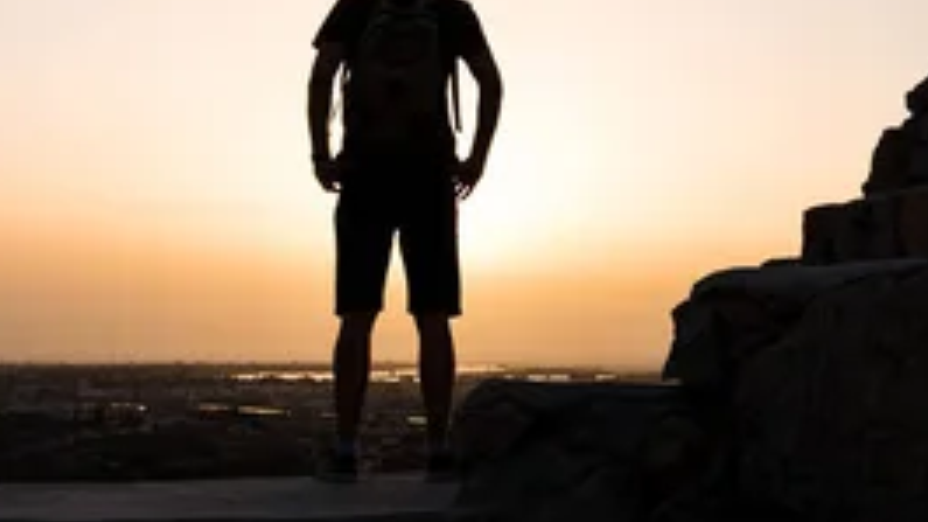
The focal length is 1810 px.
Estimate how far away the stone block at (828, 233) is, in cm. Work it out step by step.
Edge pixels: (829, 203), (829, 264)
Physical span ≈ 31.4 cm
Span in the image = 264 - 203 = 61 px
Distance from the camera = focal length × physical span / span in the image = 1810 × 31.4 / 61 = 931.7 cm
